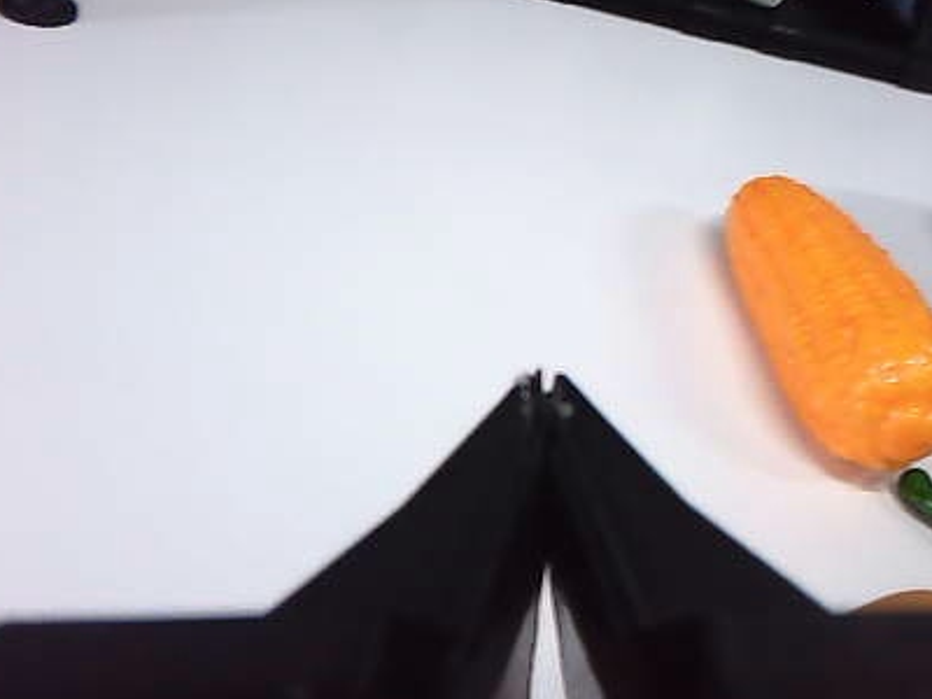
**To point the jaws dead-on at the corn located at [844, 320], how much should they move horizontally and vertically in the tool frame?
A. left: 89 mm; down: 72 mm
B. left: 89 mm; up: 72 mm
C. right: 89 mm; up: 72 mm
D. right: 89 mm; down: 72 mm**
D

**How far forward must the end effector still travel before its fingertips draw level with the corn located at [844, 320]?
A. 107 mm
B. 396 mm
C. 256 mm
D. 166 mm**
D

